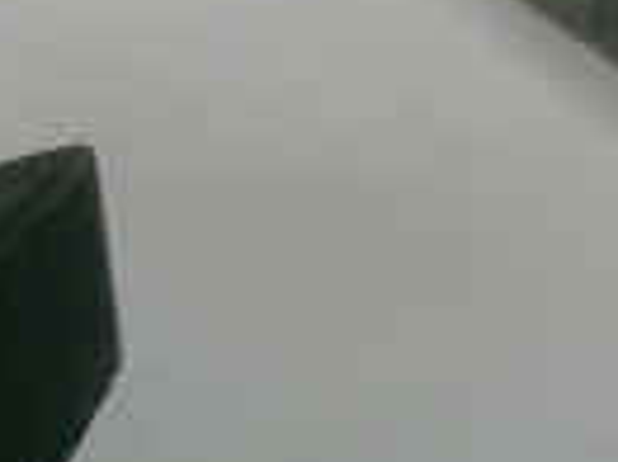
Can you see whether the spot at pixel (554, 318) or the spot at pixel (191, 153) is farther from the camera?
the spot at pixel (191, 153)

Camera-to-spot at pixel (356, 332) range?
about 8.2 inches

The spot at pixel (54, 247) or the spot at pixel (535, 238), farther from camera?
the spot at pixel (535, 238)

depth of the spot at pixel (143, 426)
about 7.6 inches

